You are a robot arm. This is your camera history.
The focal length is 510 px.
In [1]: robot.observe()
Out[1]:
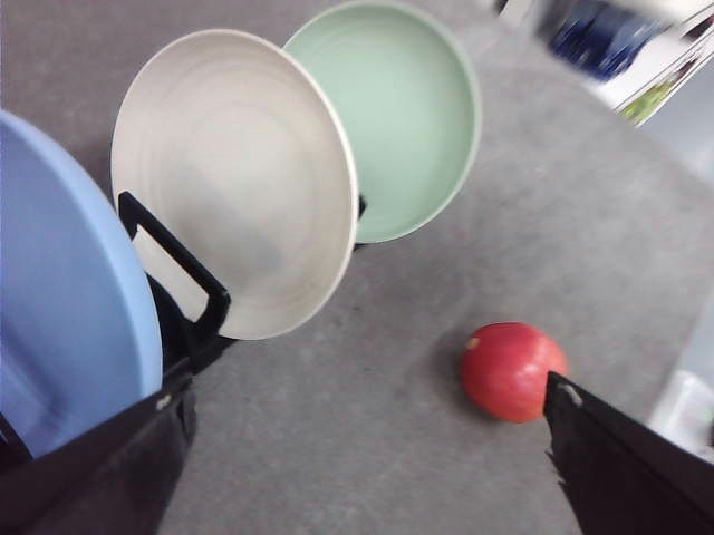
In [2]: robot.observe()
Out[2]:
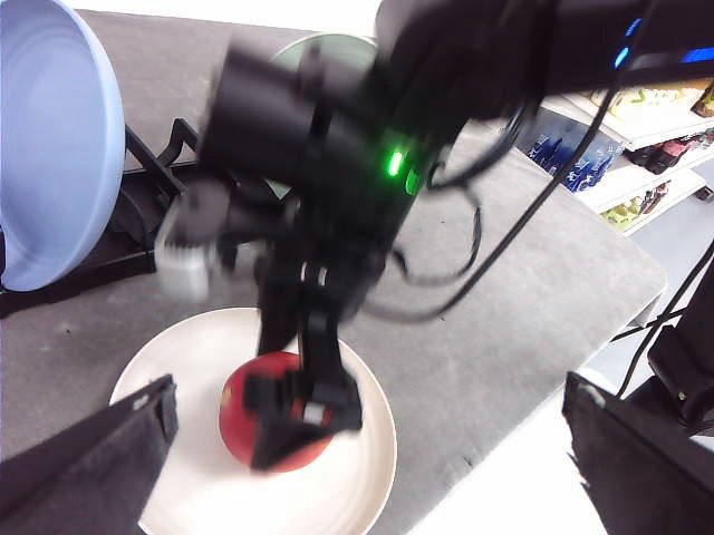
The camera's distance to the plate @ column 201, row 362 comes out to thirty-nine centimetres.
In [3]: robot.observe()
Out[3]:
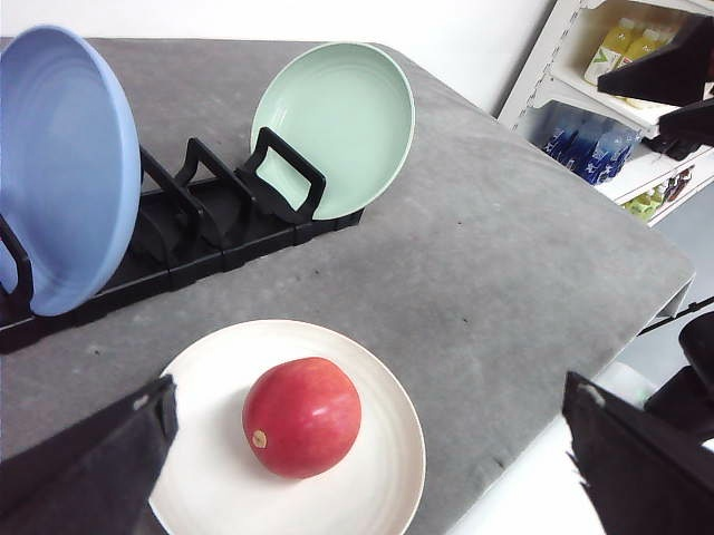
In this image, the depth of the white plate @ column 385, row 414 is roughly forty-two centimetres.
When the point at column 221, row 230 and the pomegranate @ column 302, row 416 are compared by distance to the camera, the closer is the pomegranate @ column 302, row 416.
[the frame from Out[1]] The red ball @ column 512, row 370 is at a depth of forty centimetres.
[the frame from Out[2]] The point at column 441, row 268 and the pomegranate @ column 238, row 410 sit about thirty-six centimetres from each other.
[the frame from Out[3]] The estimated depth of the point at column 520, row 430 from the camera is forty-six centimetres.
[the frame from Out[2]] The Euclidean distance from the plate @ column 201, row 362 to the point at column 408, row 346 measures twenty centimetres.
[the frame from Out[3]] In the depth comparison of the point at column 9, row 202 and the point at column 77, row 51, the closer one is the point at column 77, row 51.
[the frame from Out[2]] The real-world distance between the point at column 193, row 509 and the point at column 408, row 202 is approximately twenty-four centimetres.
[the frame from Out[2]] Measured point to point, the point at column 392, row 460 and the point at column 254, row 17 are eighty-nine centimetres apart.
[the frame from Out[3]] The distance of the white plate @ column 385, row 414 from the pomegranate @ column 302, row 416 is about twelve centimetres.
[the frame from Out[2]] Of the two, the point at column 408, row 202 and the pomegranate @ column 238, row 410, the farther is the pomegranate @ column 238, row 410.
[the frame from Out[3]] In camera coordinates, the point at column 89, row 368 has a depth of thirty-eight centimetres.
